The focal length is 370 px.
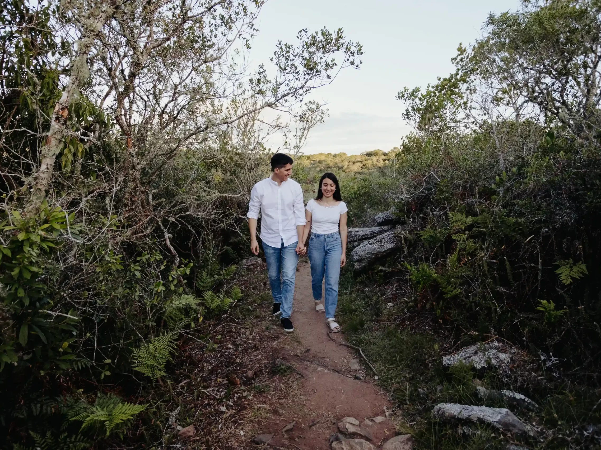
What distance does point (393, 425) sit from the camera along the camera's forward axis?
10.9 feet

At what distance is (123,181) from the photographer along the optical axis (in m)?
5.07

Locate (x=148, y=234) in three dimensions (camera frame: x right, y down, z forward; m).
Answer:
(-2.20, 0.13, 5.32)

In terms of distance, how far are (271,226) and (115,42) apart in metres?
3.04

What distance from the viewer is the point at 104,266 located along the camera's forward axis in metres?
3.80

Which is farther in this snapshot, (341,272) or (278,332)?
(341,272)

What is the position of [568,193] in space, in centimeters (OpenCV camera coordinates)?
(284, -33, 385)

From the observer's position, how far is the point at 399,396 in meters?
3.61

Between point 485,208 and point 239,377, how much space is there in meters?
3.72

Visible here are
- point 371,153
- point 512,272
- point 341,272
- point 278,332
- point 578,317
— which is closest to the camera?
point 578,317

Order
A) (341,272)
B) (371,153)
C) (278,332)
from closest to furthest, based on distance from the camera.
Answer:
(278,332), (341,272), (371,153)

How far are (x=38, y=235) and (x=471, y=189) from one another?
18.0ft

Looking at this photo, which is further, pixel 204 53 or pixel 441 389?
pixel 204 53

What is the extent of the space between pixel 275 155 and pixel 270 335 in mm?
2373

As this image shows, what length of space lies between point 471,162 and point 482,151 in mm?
524

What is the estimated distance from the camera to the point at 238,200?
27.6 ft

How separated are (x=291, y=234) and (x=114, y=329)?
91.1 inches

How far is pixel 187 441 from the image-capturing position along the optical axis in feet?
10.7

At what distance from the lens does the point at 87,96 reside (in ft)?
16.0

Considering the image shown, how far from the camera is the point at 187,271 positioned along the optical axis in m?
4.77

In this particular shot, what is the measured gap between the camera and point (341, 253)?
4955mm

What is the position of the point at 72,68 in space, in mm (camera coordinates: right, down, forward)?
(-2283, -1573, 3699)

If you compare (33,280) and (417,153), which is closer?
(33,280)
